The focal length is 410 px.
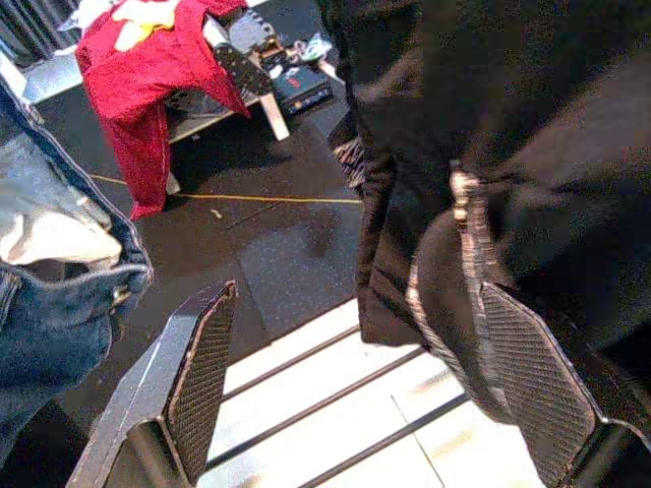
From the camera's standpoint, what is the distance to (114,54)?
1191mm

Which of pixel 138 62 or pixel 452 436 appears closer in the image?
pixel 452 436

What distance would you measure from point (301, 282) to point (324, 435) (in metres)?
0.386

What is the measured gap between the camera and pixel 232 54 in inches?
41.91

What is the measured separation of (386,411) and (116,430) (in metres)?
0.830

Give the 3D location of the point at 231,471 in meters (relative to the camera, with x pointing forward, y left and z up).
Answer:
(0.824, 0.188, -0.469)

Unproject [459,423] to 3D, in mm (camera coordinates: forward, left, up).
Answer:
(772, -252, -349)

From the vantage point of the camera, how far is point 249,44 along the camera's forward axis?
1175 millimetres

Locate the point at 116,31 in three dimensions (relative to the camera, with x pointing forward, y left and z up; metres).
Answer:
(1.255, 0.636, 0.630)

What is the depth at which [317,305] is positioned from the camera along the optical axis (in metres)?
1.019

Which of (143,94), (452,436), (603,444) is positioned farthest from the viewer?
(143,94)

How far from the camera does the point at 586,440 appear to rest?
6.9 cm

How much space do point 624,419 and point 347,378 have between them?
862mm

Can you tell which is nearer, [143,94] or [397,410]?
[397,410]

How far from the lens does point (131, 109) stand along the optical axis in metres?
1.127

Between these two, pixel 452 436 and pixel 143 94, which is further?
pixel 143 94

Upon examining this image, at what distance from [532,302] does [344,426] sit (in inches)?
32.04

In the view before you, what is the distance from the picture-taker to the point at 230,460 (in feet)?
2.748

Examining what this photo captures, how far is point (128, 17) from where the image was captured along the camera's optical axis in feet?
4.131

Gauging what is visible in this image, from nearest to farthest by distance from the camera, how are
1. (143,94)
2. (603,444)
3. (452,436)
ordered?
(603,444) → (452,436) → (143,94)

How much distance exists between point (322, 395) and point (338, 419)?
6.0cm

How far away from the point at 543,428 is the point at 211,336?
71mm

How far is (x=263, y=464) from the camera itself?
0.818 meters
